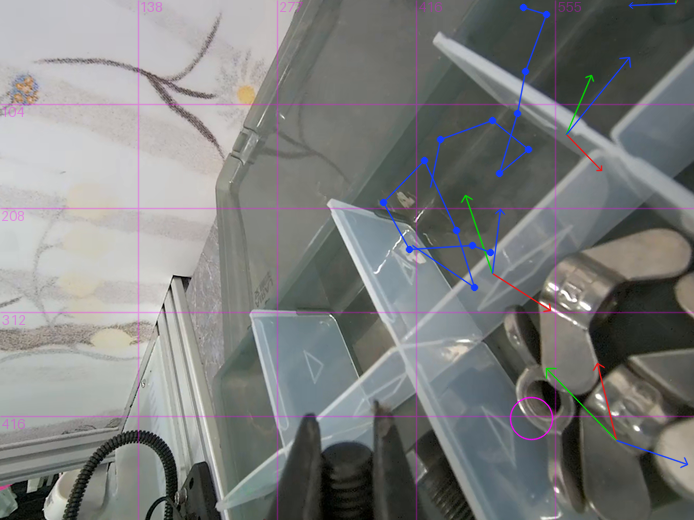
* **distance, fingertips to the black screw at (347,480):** 2.4 cm
